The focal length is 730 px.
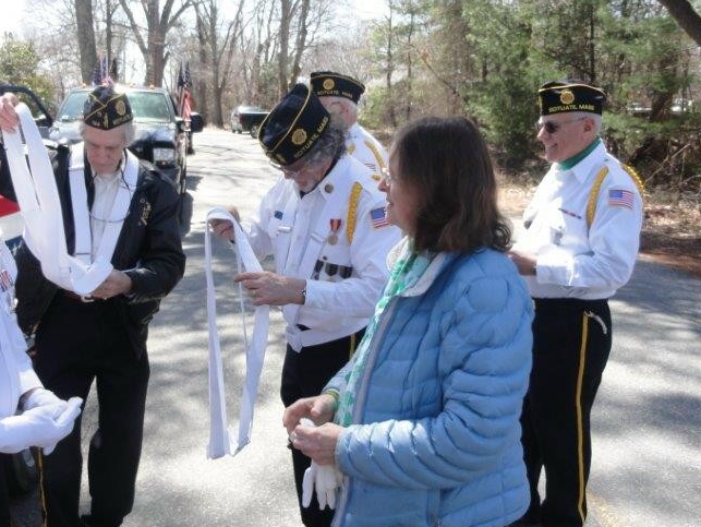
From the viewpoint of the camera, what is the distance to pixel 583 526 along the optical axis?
3.61m

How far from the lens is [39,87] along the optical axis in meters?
37.2

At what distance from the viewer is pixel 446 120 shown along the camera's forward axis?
1.85 metres

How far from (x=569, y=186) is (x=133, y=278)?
1929mm

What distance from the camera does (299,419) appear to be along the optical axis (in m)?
2.10

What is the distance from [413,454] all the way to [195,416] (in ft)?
10.5

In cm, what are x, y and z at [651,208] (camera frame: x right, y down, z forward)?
(538, -98, 1395)

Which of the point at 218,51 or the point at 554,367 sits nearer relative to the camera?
the point at 554,367

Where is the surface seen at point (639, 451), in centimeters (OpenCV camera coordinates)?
(167, 110, 448)

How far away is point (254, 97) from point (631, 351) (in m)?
64.8

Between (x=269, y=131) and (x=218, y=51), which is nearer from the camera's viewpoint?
(x=269, y=131)

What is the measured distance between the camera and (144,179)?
3036 mm

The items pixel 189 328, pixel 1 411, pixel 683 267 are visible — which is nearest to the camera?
pixel 1 411

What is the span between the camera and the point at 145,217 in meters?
3.02

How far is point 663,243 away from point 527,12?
8.18 m

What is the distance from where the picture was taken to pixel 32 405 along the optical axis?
199 cm

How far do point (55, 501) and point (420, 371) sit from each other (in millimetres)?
1845

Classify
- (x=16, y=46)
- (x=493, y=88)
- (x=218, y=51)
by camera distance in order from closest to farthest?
(x=493, y=88), (x=16, y=46), (x=218, y=51)

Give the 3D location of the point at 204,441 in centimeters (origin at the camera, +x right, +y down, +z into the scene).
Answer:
(-89, 107, 434)

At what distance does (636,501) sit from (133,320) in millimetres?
2729

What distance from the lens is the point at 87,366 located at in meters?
2.92

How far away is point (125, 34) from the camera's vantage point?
138 ft

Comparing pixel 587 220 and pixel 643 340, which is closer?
pixel 587 220
